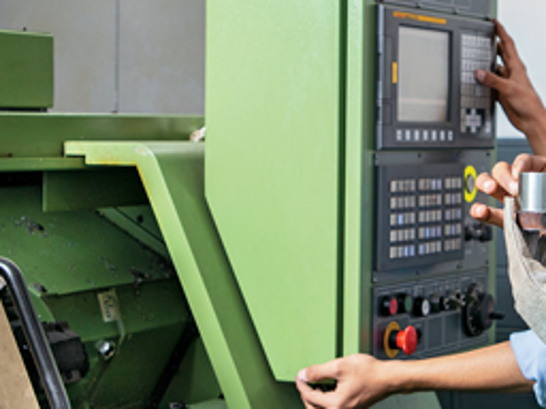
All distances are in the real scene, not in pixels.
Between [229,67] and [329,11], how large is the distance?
0.18 m

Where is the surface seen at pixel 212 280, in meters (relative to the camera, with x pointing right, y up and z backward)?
(-0.08, -0.11, -1.71)

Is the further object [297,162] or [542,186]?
[297,162]

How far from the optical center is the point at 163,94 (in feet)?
10.4

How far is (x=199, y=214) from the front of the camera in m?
1.75

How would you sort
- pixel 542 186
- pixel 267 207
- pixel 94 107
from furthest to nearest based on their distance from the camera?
1. pixel 94 107
2. pixel 267 207
3. pixel 542 186

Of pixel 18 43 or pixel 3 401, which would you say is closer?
pixel 3 401

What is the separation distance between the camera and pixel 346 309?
165 centimetres

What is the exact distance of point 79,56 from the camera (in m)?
3.36

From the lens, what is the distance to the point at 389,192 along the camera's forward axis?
5.43 ft

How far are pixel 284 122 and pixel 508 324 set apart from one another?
58.1 inches

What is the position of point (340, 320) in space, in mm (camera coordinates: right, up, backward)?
(94, -162, -1661)

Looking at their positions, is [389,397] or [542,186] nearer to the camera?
[542,186]

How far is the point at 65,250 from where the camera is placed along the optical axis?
1.85 metres

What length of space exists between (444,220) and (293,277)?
260 millimetres

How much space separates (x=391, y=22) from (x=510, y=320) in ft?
4.94

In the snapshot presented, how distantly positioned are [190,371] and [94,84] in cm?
145

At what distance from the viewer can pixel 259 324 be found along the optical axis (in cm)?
173

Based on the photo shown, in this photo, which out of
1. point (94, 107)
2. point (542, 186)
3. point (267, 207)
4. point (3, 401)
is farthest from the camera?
point (94, 107)

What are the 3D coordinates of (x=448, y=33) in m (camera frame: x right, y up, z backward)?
(0.26, 0.26, -1.77)

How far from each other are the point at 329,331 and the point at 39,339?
42cm

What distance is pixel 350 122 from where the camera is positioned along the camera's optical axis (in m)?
1.61

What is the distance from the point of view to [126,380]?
6.35ft
